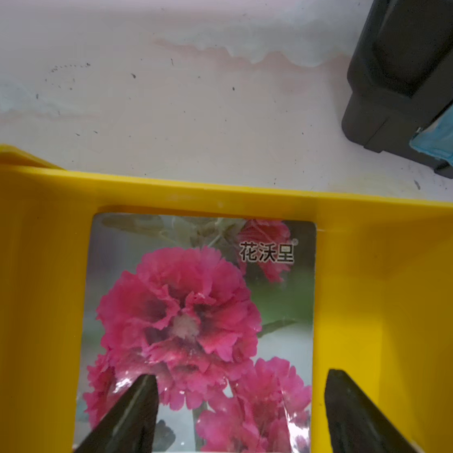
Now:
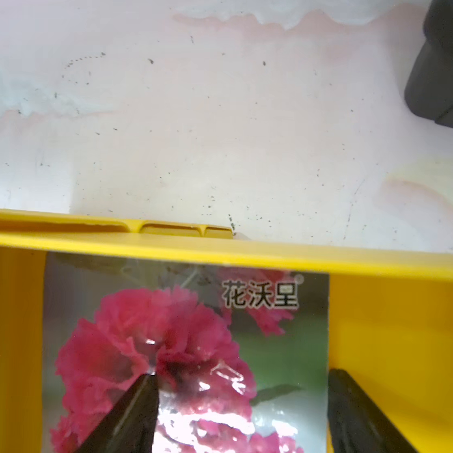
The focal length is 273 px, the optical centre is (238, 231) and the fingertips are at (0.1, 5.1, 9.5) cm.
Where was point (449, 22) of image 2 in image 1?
[360, 74]
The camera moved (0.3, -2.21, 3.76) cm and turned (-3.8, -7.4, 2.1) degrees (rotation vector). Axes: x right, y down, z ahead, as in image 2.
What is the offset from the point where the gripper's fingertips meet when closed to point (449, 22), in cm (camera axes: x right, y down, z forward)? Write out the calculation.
Match in image 1: (360, 74)
Lens distortion: small
Corrected for the turn = (360, 74) rotated by (3.8, 7.4, -2.1) degrees = (405, 31)
Disparity in x = 405 − 449 = -44 px
Pixels from centre = 405 − 238 = 167 px
Depth = (focal length × move right − pixels from centre × move ahead) / disparity = (273 × 0.3 − 167 × 3.76) / (-44) = (81.9 − 627.92) / (-44) = -546.02 / (-44) = 12.4 cm
Right of the camera ≈ 9.6 cm
Down from the camera ≈ -8.9 cm
Offset = (right, down, depth) − fingertips = (9.6, -8.9, 12.4) − (0.1, 5.1, 9.5) = (9.5, -14.0, 2.9) cm
If I closed now, would that point be between the fingertips? no
